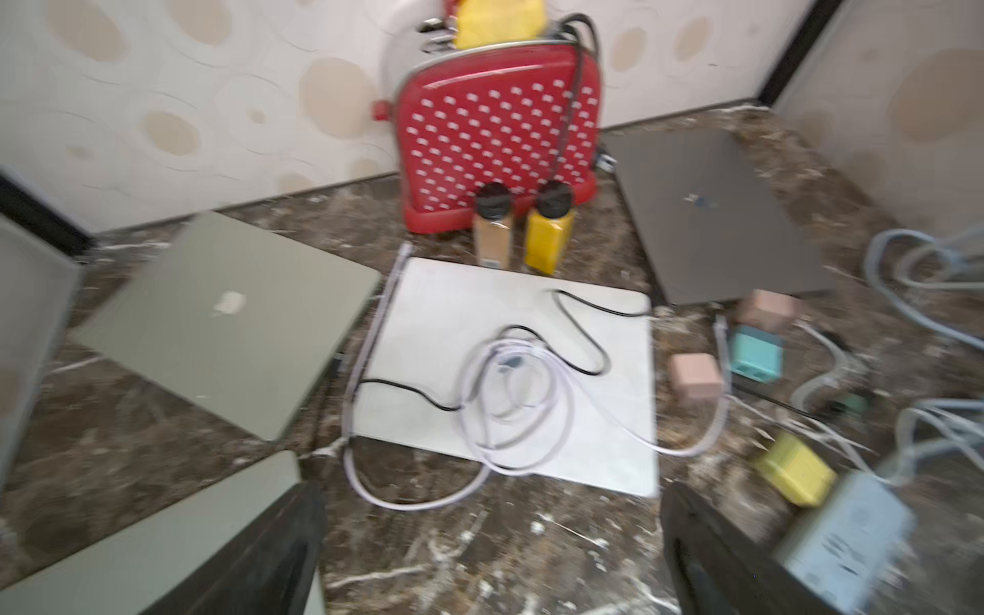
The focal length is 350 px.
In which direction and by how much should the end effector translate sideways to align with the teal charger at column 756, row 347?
right 289 mm
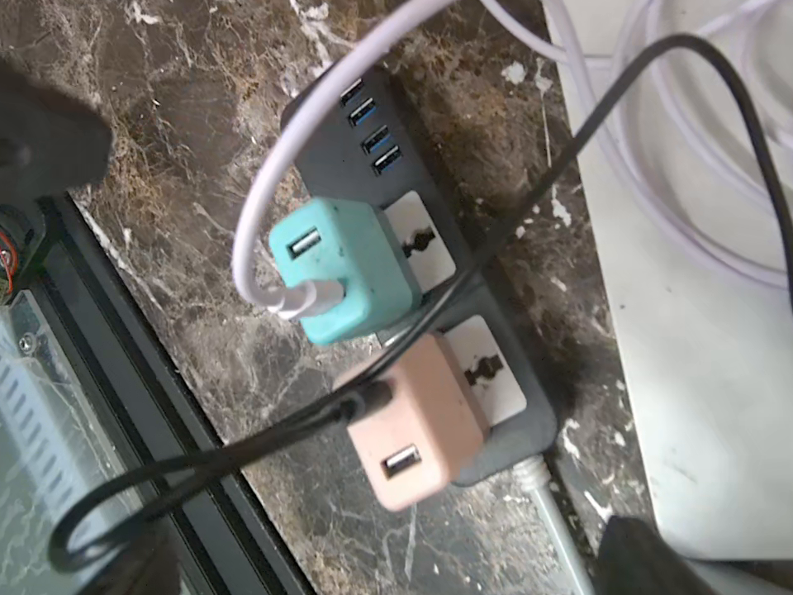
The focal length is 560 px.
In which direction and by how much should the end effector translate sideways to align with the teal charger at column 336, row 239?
left 18 mm
